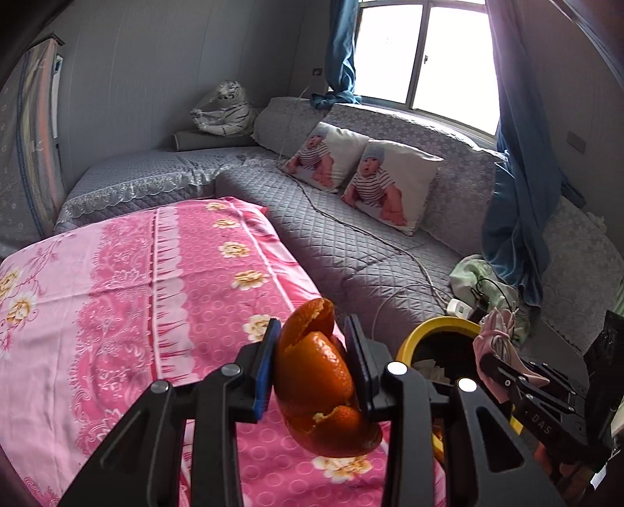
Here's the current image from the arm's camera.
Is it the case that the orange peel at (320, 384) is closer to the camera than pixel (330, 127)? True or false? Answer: true
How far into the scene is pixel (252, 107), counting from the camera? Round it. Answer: 189 cm
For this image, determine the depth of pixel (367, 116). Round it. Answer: 118 cm
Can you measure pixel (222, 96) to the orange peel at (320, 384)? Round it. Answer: 208 cm
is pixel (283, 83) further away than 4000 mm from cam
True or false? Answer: false
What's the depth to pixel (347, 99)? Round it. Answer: 135 cm
